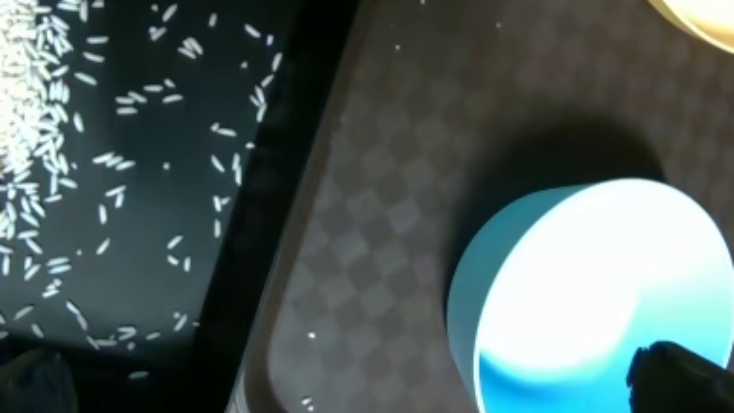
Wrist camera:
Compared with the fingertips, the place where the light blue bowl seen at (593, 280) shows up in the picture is higher.
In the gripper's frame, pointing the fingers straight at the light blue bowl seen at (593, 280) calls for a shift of 11.0 cm right and 9.5 cm down.
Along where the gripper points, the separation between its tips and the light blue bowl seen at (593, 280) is 15.1 cm.
